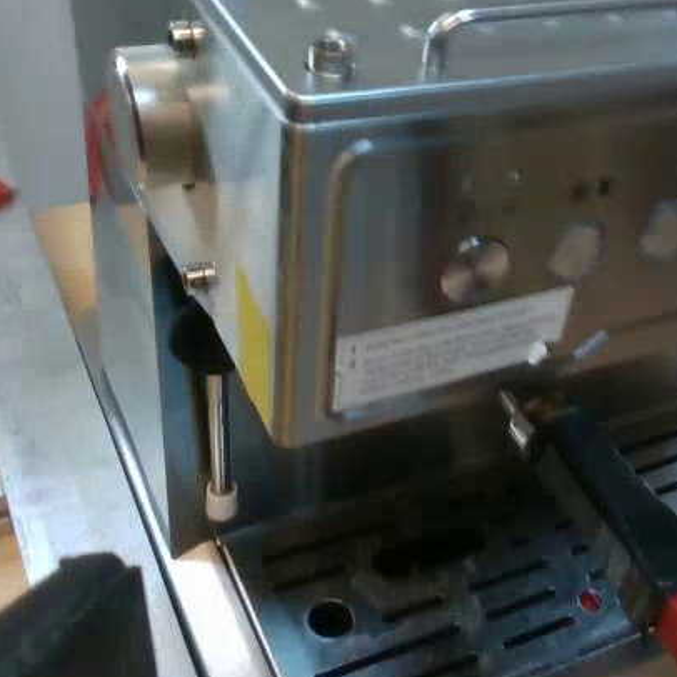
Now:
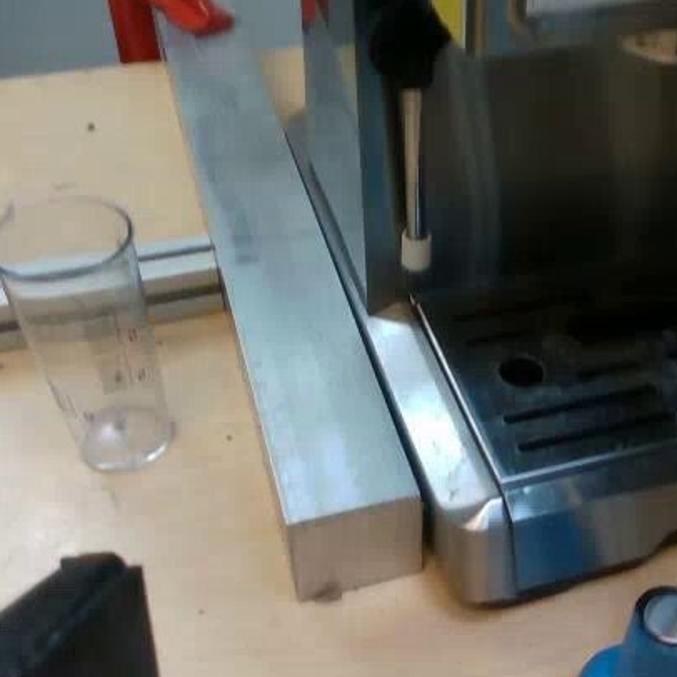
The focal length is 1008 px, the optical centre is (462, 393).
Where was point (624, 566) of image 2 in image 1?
out of view
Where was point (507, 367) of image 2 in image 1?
[316, 615]
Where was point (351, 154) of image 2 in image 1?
[151, 411]
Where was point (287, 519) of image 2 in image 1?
out of view
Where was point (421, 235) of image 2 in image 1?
[226, 489]
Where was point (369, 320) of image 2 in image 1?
[173, 565]
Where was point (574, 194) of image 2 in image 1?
[377, 434]
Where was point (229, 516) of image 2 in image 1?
out of view
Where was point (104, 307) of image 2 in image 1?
out of view
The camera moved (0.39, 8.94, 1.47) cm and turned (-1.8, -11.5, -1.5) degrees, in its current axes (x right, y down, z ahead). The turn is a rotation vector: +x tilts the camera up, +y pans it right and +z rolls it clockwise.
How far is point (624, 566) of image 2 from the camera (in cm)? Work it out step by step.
In image 1: out of view, so can't triangulate
Estimated depth ≈ 41.6 cm
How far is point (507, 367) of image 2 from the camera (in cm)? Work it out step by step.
In image 1: (316, 615)
Lens distortion: small
Without the rotation = (316, 615) rotated by (1.8, 11.5, 1.5) degrees = (514, 579)
Shift in y = 579 - 367 = 212 px
Pixels from centre = 579 - 393 = 186 px
Depth = (focal length × move down - pixels from centre × move ahead) / shift = (1008 × 8.94 - 186 × 1.47) / 212 = (9011.52 - 273.42) / 212 = 8738.1 / 212 = 41.2 cm
